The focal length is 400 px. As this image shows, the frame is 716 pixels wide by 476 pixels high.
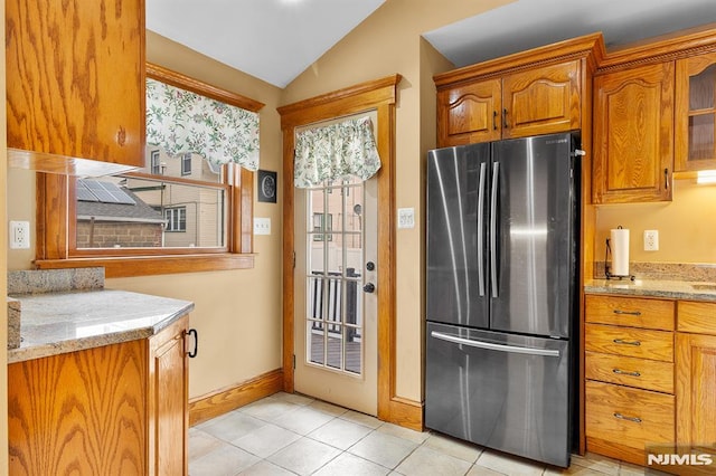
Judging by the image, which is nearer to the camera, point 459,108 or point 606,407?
point 606,407

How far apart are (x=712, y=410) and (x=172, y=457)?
240cm

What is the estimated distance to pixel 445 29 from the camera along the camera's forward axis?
2479mm

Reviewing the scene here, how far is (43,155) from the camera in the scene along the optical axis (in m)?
1.14

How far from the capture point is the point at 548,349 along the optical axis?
210 cm

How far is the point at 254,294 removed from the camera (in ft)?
9.85

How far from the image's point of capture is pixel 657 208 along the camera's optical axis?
2.50 meters

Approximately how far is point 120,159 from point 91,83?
0.73ft

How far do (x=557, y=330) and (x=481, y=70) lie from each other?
1560 millimetres

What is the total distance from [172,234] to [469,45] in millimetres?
2292

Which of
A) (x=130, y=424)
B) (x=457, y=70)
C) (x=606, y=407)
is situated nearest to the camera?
(x=130, y=424)

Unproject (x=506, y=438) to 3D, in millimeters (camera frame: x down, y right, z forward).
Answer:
(1093, 807, 2203)

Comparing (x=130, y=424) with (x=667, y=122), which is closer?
(x=130, y=424)

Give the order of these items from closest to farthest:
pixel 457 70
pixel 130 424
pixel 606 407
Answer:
pixel 130 424
pixel 606 407
pixel 457 70

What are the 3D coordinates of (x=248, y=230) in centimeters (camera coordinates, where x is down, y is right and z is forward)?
(-5, -79, 295)

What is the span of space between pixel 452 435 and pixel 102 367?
1956 millimetres

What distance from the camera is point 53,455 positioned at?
1.06 meters

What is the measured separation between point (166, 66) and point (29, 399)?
6.68ft

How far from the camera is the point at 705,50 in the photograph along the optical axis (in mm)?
2115

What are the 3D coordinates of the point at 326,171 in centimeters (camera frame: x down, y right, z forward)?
(-47, -23, 287)

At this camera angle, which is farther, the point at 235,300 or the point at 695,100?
the point at 235,300

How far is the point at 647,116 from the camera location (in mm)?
2262

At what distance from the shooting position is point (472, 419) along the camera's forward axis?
231cm
